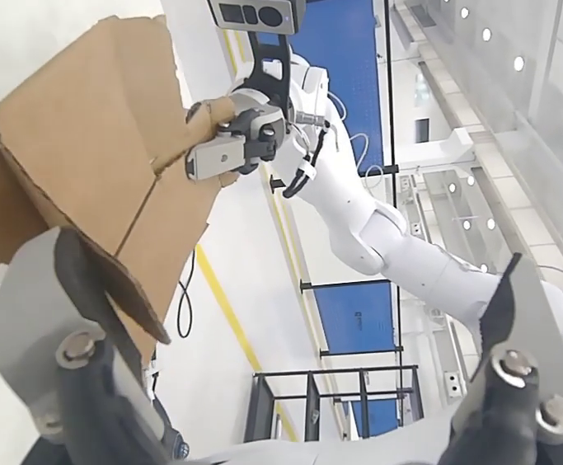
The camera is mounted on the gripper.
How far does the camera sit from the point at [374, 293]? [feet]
13.3ft
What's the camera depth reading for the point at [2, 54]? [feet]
1.0ft
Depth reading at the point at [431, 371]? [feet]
16.2ft
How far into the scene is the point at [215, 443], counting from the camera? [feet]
6.7ft
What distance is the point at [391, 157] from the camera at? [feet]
11.5ft
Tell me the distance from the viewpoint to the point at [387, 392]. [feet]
11.1ft
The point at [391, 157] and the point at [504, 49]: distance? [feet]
11.8ft
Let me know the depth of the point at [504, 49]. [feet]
18.0ft
